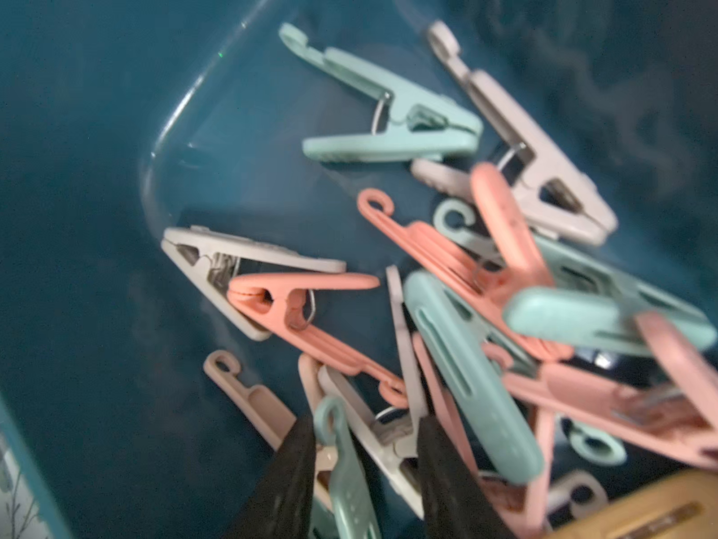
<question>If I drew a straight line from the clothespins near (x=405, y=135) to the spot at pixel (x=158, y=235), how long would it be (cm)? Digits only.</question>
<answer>11</answer>
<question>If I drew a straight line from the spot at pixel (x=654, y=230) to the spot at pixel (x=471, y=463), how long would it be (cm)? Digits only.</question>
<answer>8</answer>
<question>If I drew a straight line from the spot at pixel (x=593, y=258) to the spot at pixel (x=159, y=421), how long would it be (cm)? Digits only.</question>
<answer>14</answer>
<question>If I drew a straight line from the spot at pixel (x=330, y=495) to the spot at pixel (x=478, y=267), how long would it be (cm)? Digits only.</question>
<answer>7</answer>
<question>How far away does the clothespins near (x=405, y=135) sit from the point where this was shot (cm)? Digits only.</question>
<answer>10</answer>
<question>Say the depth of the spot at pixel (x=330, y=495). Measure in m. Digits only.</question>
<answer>0.09</answer>
